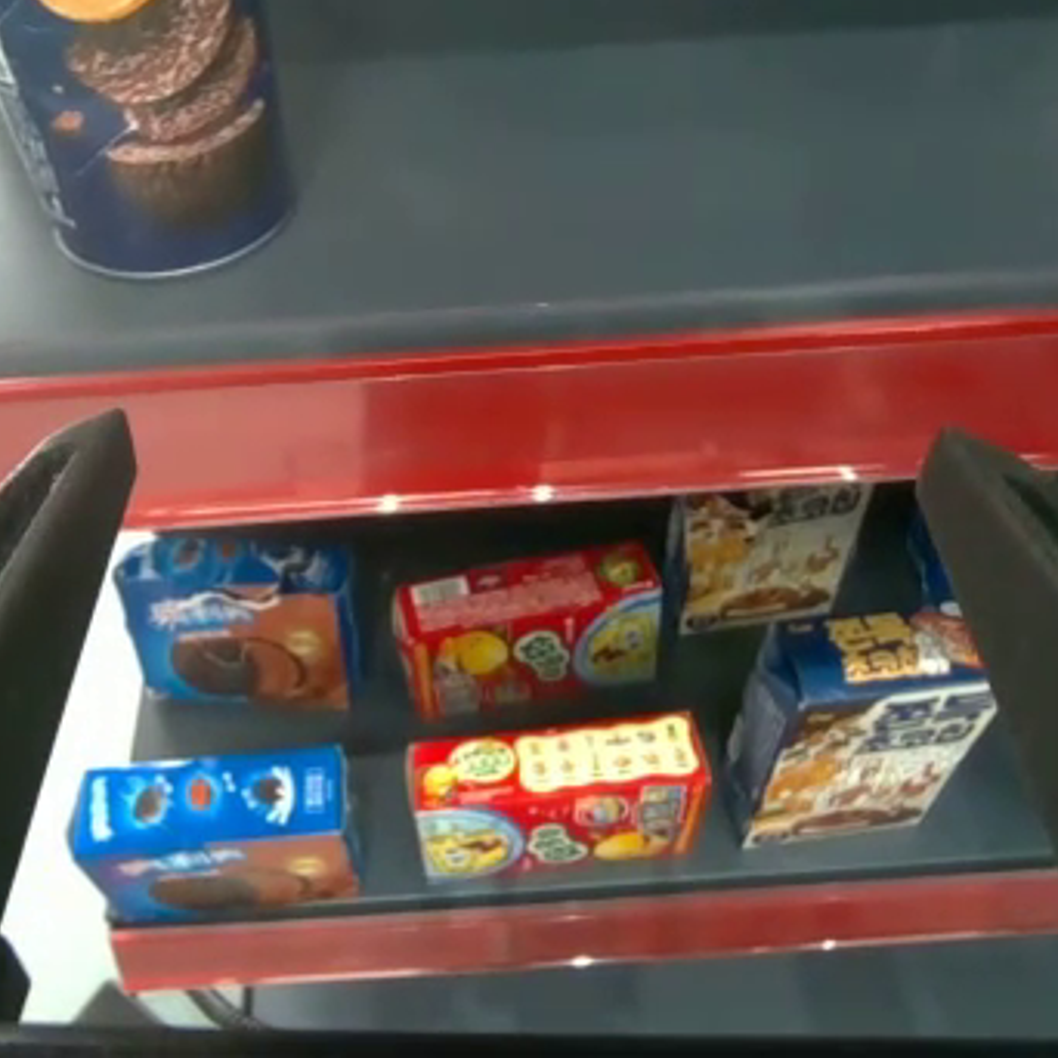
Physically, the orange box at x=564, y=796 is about 0.148 meters in length.
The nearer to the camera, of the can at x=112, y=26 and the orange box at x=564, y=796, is the can.
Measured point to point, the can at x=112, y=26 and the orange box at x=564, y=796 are 0.398 meters apart.
